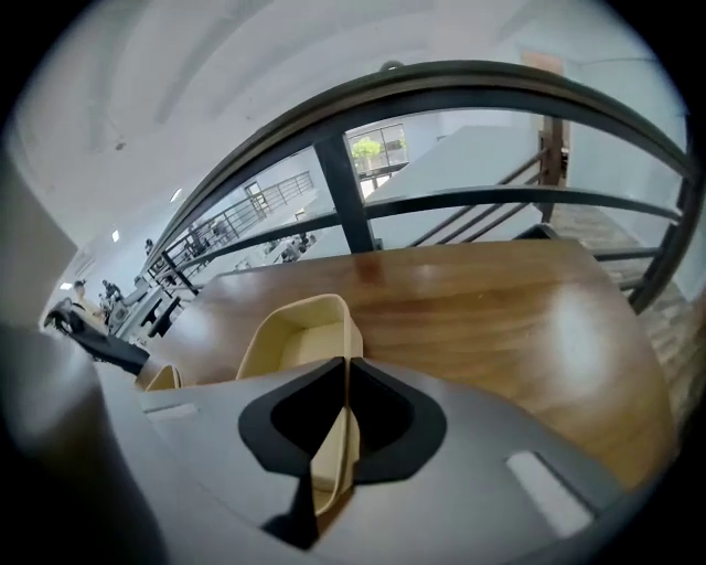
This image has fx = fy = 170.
Depth to pixel (x=423, y=200), please.
=> 29.1 centimeters.
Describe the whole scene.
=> A gripper with black fingertips is held over a shiny brown wooden table, with a pale yellow open container by its tips. Behind the table is a dark railing, and beyond it a large, bright indoor space with white walls and ceiling. A green plant and more railings can be seen in the background.
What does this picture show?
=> It shows a wide-angle view from a gripper reaching over a wooden table with a pale open container on it, beside a railing in a large indoor space.
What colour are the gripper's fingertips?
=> The fingertips are black.
Compare the depth of the dark metal railing seen at (x=331, y=166) and pixel (x=317, y=334); which is closer to the camera?
=> Pixel (x=317, y=334).
